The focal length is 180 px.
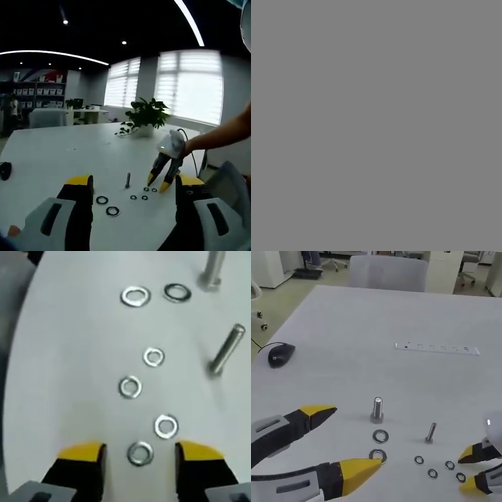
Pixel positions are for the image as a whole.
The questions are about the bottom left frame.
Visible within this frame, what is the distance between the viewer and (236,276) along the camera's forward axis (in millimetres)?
208

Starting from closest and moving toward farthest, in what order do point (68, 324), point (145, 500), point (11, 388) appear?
point (145, 500), point (11, 388), point (68, 324)

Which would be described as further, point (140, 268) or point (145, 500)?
point (140, 268)

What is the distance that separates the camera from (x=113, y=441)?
5.30 inches

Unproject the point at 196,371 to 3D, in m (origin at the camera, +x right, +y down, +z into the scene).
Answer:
(0.061, -0.004, 0.152)

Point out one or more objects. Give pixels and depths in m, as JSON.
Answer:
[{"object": "small bolt", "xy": [227, 349], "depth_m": 0.113}]

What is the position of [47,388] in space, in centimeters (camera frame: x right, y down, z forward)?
(-7.2, 1.2, 15.9)

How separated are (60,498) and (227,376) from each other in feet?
0.505

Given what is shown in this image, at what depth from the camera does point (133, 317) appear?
0.184 m

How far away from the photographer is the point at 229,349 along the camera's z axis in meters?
0.112

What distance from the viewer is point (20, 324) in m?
0.203

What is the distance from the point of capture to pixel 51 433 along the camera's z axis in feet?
0.462

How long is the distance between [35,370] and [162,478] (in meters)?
0.150

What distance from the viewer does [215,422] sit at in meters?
0.131

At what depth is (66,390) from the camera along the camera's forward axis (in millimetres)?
157

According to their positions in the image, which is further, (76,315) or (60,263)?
(60,263)

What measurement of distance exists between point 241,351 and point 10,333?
290mm

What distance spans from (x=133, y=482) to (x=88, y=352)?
12.1cm
